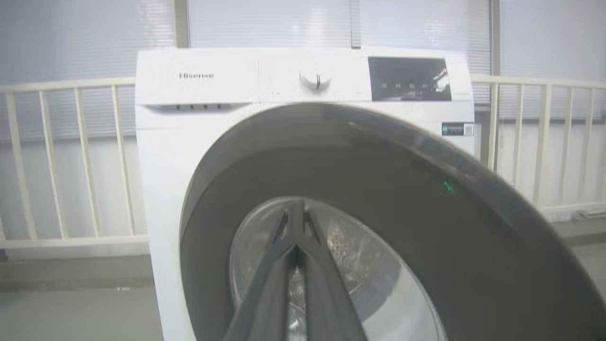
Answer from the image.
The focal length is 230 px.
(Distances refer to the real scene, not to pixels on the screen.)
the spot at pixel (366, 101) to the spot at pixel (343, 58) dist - 7.8 cm.
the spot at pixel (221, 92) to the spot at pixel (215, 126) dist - 5.2 cm.
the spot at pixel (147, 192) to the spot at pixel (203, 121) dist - 14.2 cm.
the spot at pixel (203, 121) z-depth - 35.7 cm.
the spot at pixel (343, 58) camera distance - 37.2 cm.
